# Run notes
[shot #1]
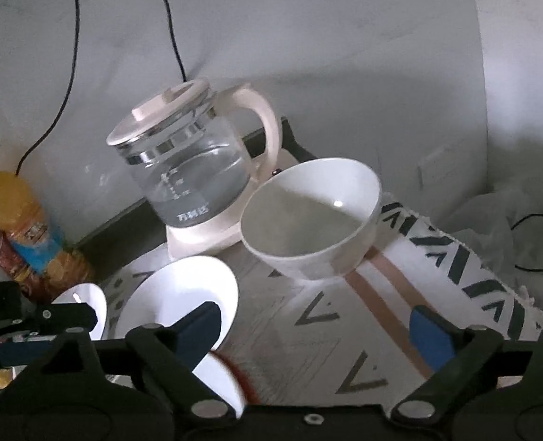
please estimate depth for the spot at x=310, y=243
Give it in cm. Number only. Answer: 43.3
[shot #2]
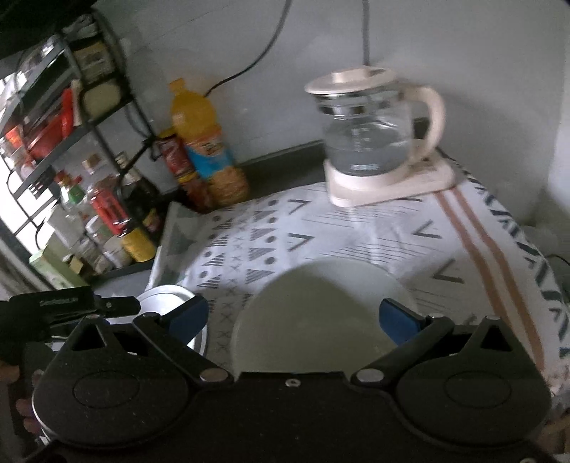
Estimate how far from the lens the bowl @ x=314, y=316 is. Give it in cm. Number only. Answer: 27.2
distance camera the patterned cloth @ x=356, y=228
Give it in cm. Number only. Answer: 41.6
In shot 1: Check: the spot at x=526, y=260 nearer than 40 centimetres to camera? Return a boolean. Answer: False
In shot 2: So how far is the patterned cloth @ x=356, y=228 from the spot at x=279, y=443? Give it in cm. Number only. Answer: 39.6
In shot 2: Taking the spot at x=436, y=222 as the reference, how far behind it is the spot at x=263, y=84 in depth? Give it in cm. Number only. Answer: 9.5
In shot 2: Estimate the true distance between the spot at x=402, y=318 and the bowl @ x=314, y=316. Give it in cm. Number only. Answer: 17.8
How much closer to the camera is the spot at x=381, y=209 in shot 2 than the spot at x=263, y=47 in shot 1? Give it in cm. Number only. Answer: 13.4
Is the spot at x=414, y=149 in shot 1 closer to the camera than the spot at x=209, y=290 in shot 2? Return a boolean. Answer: False
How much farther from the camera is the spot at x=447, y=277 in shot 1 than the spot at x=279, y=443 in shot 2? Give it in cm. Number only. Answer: 27.5
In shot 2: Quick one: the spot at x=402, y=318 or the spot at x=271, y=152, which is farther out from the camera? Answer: spot at x=271, y=152
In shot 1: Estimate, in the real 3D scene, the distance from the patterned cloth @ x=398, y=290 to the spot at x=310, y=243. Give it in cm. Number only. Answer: 13.6
